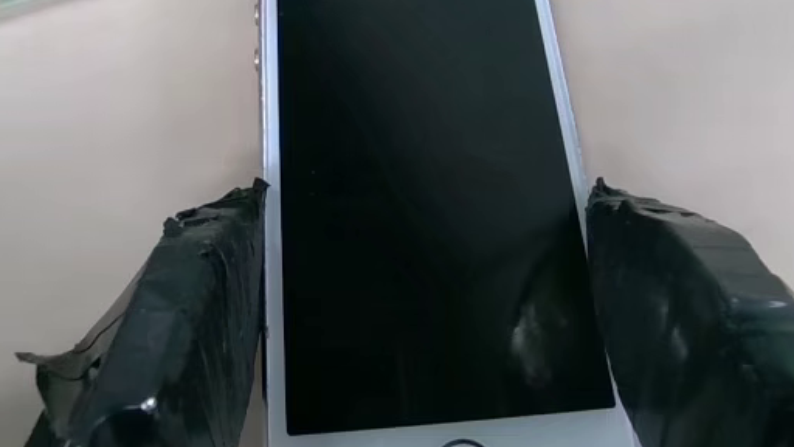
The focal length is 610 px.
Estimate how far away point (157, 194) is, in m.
0.110
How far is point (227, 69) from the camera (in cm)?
12.1
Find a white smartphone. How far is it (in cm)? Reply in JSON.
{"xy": [441, 390], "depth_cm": 9.0}
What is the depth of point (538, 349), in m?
0.093
